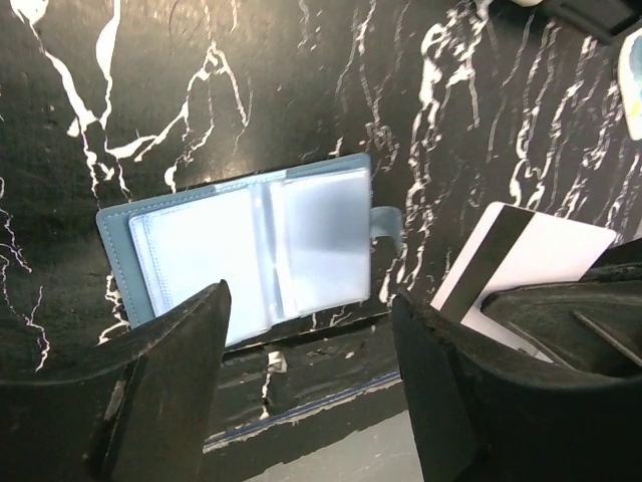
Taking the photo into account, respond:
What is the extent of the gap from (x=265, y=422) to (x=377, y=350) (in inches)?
4.47

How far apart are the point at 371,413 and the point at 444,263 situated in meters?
0.158

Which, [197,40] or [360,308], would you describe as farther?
[360,308]

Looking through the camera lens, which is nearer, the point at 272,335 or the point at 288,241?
the point at 288,241

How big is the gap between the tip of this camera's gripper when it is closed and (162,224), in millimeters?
93

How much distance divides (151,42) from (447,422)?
18.2 centimetres

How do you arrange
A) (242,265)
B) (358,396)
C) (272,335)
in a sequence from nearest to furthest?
1. (242,265)
2. (272,335)
3. (358,396)

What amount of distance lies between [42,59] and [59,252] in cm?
8.2

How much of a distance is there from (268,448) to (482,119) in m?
0.310

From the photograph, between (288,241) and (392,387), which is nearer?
(288,241)

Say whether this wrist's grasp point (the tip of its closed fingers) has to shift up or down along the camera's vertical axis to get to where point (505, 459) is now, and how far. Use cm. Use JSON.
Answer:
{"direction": "down", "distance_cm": 1.7}

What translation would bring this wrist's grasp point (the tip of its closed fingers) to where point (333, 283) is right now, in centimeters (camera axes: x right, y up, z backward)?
(1.4, -0.7, -10.6)

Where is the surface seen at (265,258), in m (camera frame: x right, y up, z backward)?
(-0.029, -0.009, -0.239)

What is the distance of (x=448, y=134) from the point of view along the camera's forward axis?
294 millimetres

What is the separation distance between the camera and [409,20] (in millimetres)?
238

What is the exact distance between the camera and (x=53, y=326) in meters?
0.190

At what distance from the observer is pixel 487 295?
0.172m

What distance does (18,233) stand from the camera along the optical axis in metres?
0.169

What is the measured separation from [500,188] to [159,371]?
13.70 inches

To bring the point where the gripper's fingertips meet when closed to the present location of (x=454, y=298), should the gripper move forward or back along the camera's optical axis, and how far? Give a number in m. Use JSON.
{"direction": "forward", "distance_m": 0.027}

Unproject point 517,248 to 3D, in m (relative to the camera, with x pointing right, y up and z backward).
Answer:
(0.081, -0.002, -0.156)

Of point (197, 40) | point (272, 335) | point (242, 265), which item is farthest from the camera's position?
point (272, 335)

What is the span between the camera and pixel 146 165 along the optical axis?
0.614 feet

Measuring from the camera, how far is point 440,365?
9.0 centimetres

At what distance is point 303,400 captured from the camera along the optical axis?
317 millimetres

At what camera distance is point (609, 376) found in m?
0.176

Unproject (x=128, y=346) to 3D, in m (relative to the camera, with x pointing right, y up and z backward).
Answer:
(-0.040, -0.023, -0.085)
